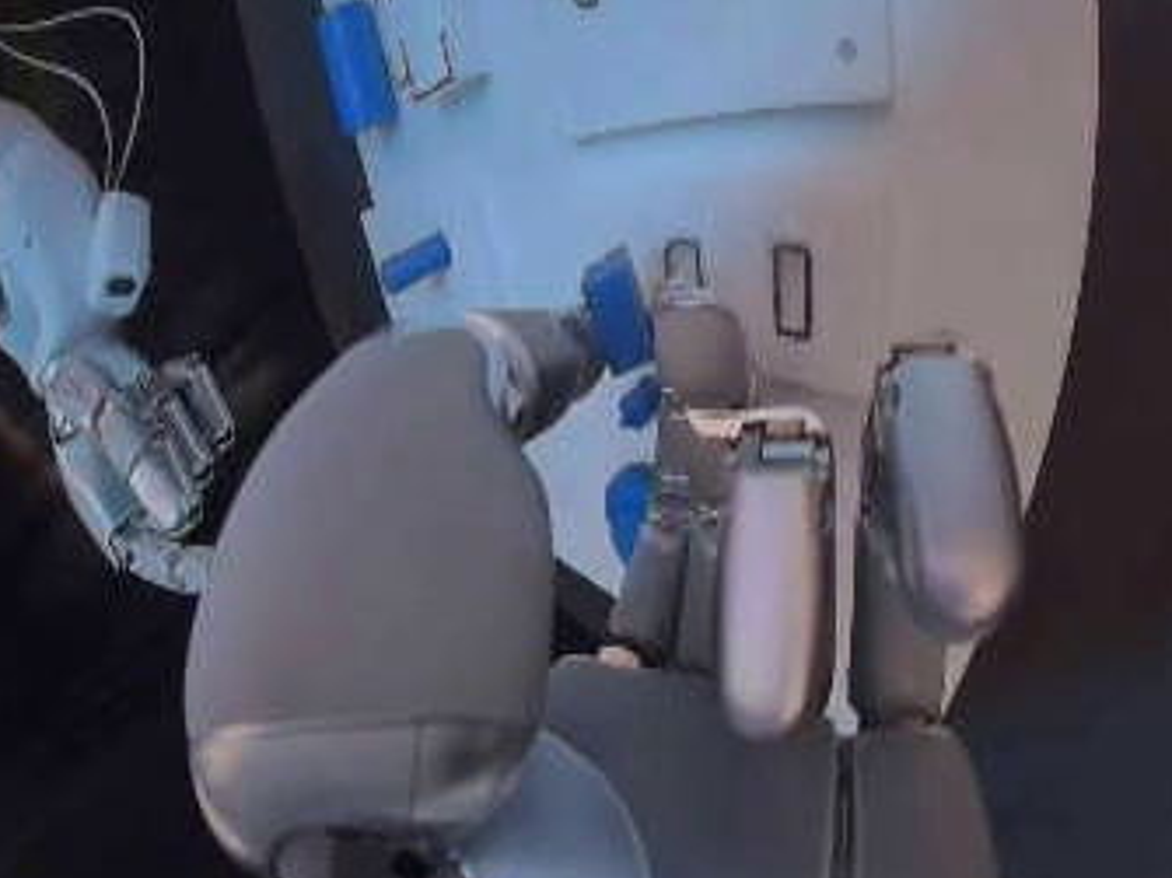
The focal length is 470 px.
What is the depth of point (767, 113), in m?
0.114
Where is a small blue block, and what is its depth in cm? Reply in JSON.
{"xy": [351, 54], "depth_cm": 21.7}
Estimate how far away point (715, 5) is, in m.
0.106
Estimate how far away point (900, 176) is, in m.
0.097
